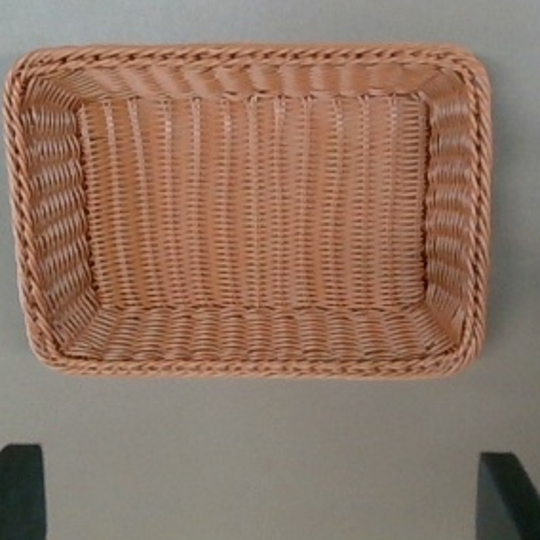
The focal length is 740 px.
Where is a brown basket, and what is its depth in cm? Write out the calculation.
Pixel: (253, 210)
Opposite edges: (14, 212), (487, 212)
Span in pixels = 487 - 14 = 473 px
Physical span ≈ 34.4 cm
Depth = focal length · physical span / span in pixels = 740 · 34.4 / 473 = 53.8 cm
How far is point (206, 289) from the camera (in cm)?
60.8
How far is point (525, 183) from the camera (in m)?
0.589
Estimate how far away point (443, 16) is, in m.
0.564
